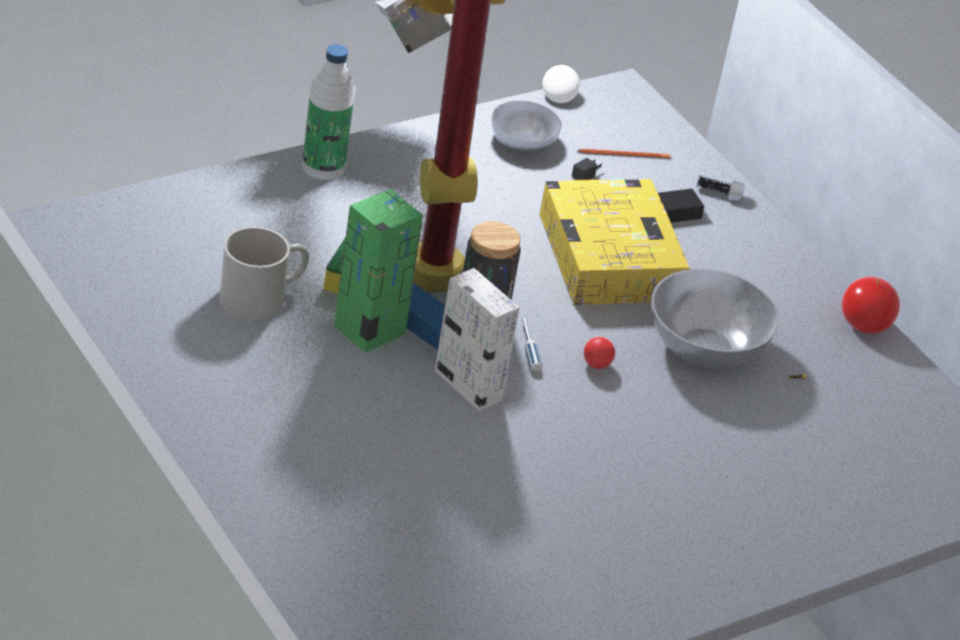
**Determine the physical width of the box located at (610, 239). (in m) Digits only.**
0.17

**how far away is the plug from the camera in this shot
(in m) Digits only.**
3.67

